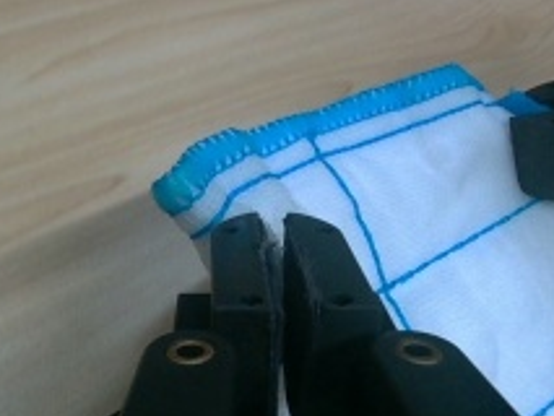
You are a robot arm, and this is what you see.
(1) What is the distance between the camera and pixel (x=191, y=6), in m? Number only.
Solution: 0.218
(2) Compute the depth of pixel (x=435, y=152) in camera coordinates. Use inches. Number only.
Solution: 5.5
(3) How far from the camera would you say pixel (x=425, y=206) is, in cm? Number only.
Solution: 13.7
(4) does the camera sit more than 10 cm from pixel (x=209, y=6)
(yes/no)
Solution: Yes
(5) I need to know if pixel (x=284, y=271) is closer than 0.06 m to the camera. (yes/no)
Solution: No
